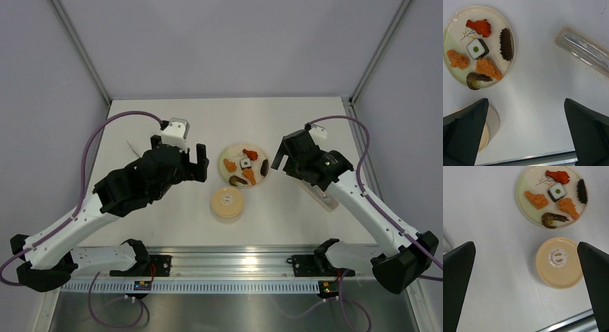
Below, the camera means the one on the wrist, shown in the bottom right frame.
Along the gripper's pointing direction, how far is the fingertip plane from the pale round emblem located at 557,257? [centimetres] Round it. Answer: 12 centimeters.
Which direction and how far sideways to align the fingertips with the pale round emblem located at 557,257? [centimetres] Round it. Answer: 6 centimeters to the right.
